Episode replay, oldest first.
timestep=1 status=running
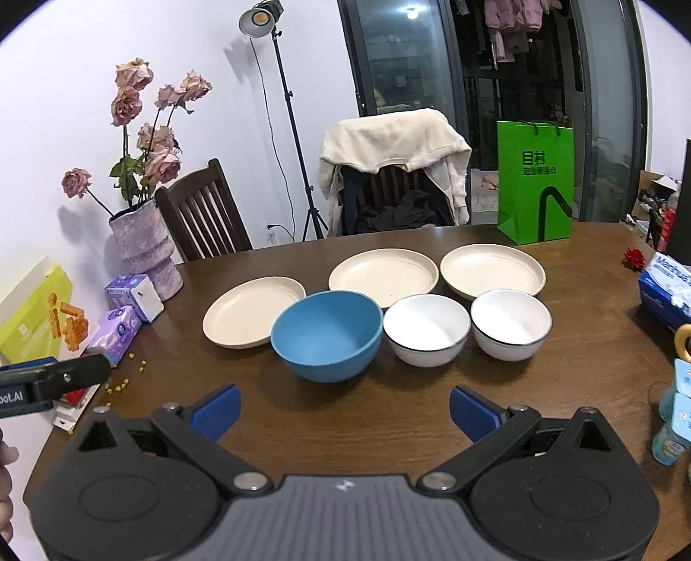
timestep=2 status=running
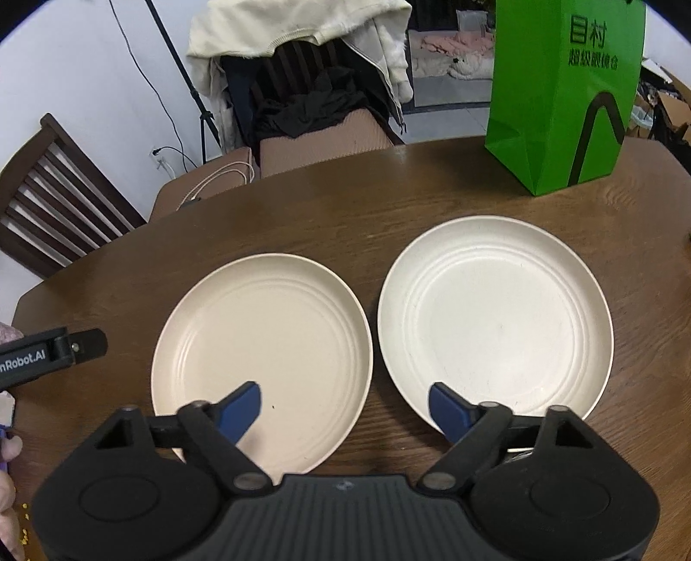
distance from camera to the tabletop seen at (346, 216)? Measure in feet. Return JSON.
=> {"result_ft": 1.1}
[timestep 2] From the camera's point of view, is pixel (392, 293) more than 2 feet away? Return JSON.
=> {"result": false}
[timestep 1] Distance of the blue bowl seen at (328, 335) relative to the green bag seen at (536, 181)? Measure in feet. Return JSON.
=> {"result_ft": 1.9}
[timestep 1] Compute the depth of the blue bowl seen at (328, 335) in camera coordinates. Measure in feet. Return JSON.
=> {"result_ft": 1.7}
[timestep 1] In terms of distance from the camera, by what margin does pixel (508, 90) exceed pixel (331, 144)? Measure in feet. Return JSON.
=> {"result_ft": 4.9}
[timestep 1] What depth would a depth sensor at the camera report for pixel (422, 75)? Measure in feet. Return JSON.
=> {"result_ft": 5.4}
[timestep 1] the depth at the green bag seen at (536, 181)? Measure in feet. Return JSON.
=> {"result_ft": 1.9}
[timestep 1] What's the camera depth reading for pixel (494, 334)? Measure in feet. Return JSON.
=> {"result_ft": 1.5}
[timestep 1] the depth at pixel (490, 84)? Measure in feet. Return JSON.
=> {"result_ft": 9.2}
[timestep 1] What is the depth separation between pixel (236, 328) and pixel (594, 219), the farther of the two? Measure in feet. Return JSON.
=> {"result_ft": 5.0}
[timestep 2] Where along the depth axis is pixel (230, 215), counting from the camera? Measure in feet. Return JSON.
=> {"result_ft": 1.2}
